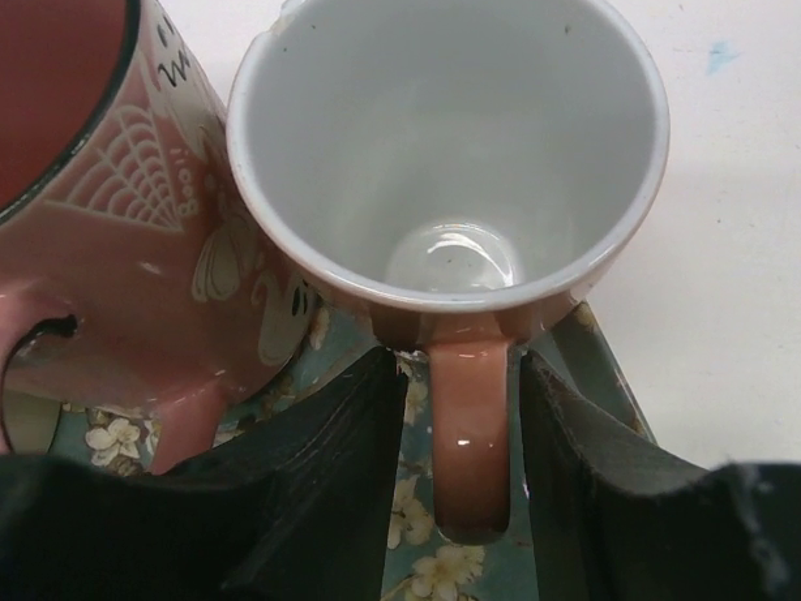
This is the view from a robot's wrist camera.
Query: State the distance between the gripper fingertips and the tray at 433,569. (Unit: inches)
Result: roughly 2.8 in
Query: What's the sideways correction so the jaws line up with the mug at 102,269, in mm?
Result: left 60 mm
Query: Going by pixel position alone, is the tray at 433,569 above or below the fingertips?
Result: below
